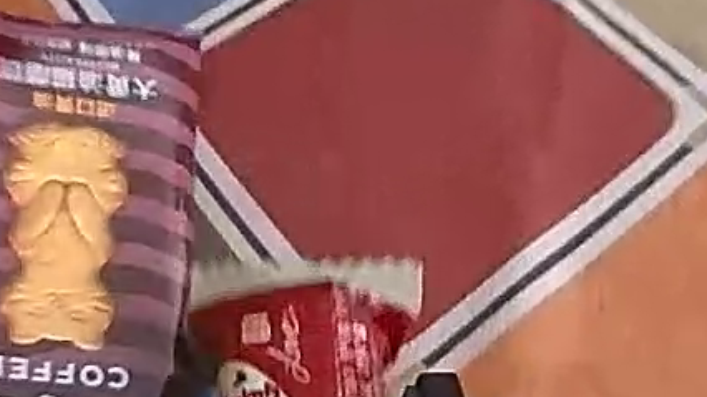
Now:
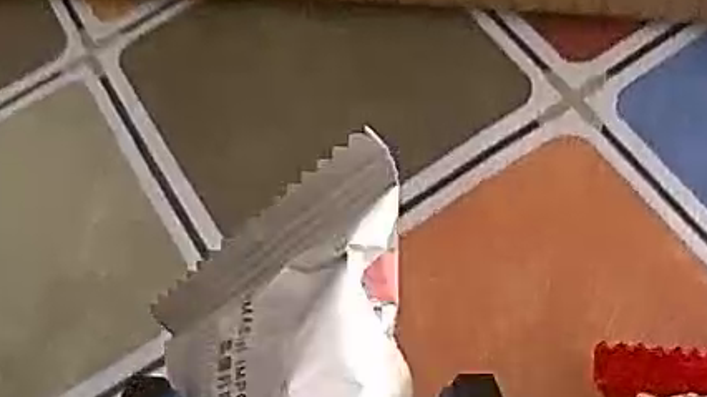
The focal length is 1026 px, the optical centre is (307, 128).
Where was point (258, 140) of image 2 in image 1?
out of view
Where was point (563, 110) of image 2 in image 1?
out of view
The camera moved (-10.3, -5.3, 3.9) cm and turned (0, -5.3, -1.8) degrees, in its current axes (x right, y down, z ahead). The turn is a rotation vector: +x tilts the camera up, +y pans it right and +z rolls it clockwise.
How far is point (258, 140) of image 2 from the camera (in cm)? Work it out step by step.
Same point in image 1: out of view, so can't triangulate
Depth by eye ≈ 20.1 cm
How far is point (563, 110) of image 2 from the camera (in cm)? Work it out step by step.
Same point in image 1: out of view, so can't triangulate
Depth by eye ≈ 19.2 cm
